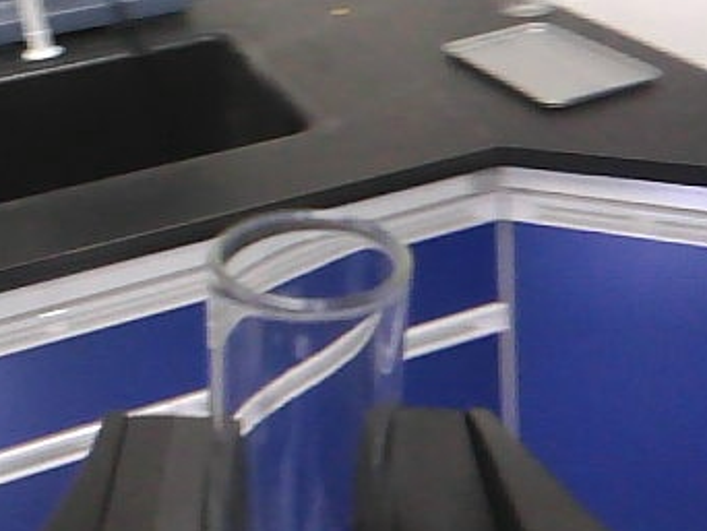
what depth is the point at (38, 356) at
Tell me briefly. I'd say 97.8 centimeters.
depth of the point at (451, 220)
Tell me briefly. It's about 109.1 centimeters away.
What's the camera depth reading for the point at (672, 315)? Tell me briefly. It's roughly 108.4 centimeters from the lens.
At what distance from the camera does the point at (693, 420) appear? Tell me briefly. The depth is 114.0 centimeters.
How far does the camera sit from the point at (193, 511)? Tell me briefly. It's about 9.7 centimeters away.
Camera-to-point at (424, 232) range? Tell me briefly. 107.9 centimeters, roughly.
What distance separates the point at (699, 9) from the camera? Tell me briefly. Looks like 114.3 centimeters.
